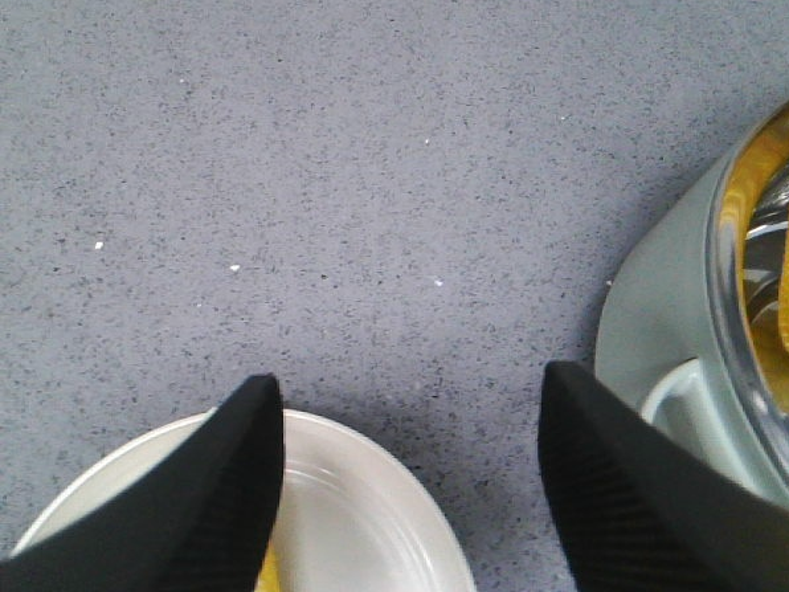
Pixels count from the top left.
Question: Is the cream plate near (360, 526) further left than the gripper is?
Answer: yes

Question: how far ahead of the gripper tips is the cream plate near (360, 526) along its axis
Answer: Something like 12.6 centimetres.

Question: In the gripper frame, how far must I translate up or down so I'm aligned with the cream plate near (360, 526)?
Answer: Shift 15.1 centimetres down.

